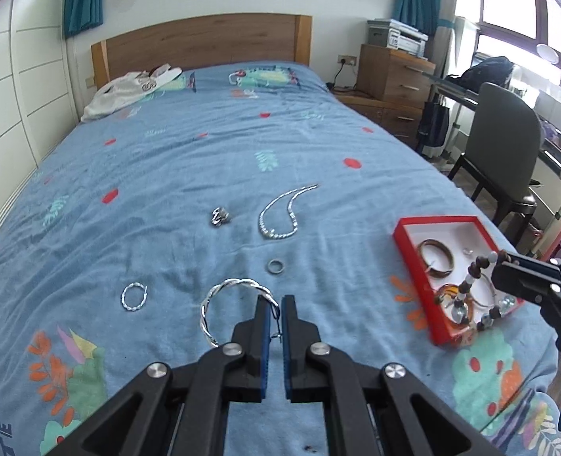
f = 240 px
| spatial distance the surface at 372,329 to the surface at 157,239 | 0.329 m |
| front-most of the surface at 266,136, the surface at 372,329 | the surface at 372,329 |
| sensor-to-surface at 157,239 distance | 0.343 m |
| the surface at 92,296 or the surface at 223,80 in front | the surface at 92,296 |
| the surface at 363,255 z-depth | 0.343 m |
